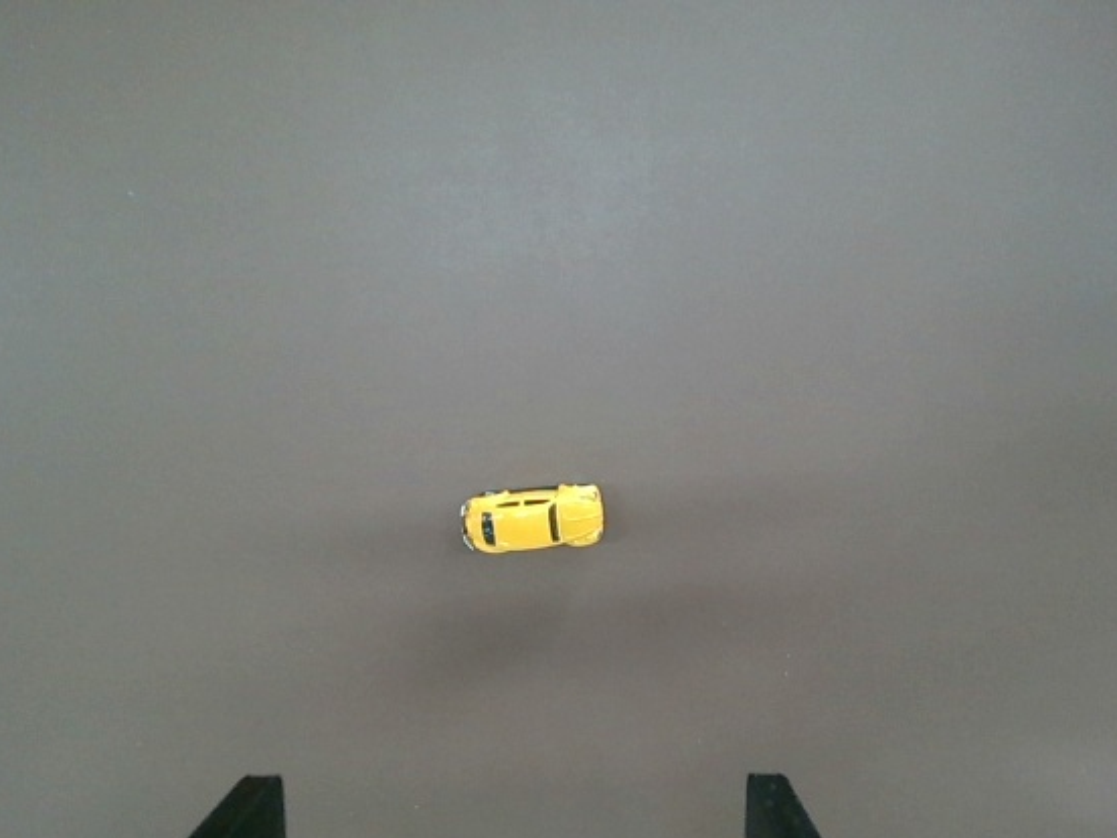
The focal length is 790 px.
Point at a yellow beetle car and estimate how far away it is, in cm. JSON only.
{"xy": [541, 517], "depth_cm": 58.6}
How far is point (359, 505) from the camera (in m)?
0.620
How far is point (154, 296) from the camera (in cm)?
58.5
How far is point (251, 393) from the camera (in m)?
0.601
